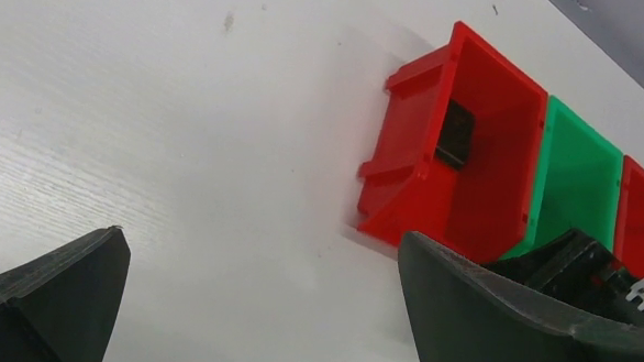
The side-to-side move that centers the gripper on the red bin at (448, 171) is 16.8cm to the right.
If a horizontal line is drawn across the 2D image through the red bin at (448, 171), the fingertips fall below it.
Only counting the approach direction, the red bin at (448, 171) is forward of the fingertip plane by 22.1cm.
